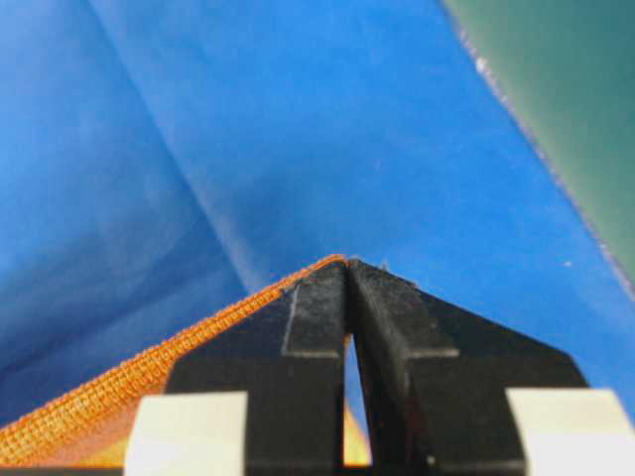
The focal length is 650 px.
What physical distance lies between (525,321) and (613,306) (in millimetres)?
44

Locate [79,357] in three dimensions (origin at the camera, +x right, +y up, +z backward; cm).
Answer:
(-9.9, -4.7, -27.3)

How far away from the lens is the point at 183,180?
300mm

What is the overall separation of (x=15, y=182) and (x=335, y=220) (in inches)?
5.78

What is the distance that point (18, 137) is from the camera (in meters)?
0.30

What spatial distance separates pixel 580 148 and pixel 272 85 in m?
0.16

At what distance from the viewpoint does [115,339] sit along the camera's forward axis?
277 millimetres

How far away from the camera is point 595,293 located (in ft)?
0.99

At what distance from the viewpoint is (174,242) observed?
0.29m

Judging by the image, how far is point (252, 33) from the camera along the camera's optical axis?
32.6cm

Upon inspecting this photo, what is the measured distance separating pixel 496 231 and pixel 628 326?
0.243 feet

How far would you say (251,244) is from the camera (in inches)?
11.56

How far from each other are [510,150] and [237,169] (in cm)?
13.4

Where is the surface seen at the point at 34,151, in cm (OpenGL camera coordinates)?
(-12.9, 4.4, -29.7)

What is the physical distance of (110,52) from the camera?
31.6 cm

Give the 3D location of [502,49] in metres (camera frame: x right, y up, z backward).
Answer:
(0.098, 0.103, -0.336)

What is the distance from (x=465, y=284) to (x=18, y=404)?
200 millimetres

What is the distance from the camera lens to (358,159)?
0.31 meters
